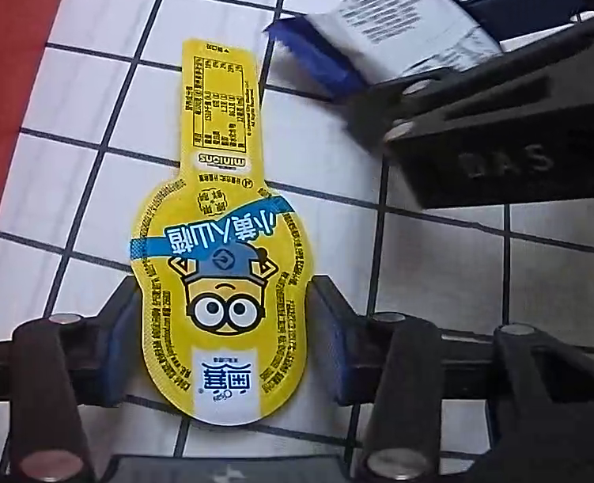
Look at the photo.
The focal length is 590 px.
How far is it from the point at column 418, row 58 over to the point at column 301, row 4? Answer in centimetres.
6.5

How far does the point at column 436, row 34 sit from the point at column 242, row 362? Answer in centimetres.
12.2

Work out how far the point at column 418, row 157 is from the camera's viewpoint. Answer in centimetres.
13.5

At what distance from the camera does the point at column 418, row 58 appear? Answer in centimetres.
18.3

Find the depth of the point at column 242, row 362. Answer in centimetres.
15.2

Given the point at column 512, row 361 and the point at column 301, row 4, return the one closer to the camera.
point at column 512, row 361

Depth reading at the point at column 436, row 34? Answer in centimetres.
18.7

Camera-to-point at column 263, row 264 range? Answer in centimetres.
15.7

